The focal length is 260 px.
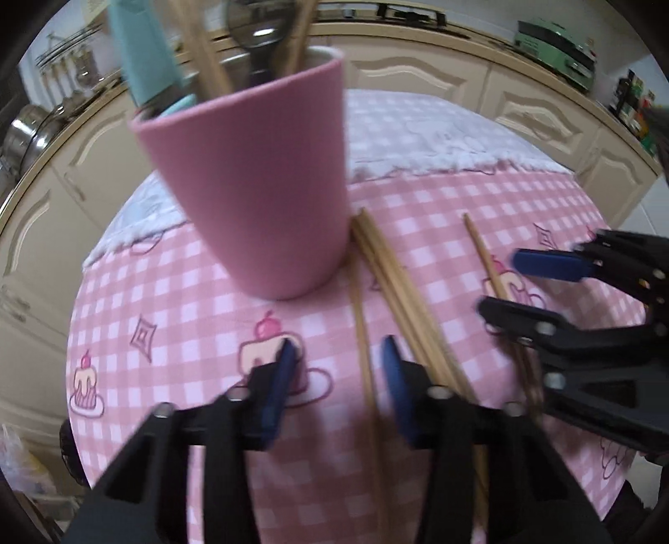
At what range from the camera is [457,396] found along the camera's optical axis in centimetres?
7.1

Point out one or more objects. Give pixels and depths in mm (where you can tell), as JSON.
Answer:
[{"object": "pink cup", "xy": [255, 184], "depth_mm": 72}, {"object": "pink checked tablecloth", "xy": [176, 301], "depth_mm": 140}, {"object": "teal handle", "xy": [142, 55]}]

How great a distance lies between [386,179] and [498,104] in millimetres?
615

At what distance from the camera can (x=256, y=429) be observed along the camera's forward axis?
0.064 m

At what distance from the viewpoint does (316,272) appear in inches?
5.14

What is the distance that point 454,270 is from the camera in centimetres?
14.5

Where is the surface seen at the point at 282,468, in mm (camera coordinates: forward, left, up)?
(97, 26, -90)

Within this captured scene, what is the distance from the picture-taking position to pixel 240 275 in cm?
12.2

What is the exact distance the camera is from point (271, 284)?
12.5 cm

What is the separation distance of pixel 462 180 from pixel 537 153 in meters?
0.162

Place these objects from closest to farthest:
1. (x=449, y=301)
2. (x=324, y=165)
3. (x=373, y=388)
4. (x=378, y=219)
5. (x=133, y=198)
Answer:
(x=324, y=165) → (x=373, y=388) → (x=449, y=301) → (x=378, y=219) → (x=133, y=198)

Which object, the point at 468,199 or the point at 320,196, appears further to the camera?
the point at 468,199

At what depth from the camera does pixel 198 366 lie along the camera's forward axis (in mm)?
121

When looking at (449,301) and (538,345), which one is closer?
(538,345)

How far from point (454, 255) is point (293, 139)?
124 mm

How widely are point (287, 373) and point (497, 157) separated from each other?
249 mm

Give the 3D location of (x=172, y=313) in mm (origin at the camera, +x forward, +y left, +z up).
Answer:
(136, 103, -21)

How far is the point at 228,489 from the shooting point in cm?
4.0
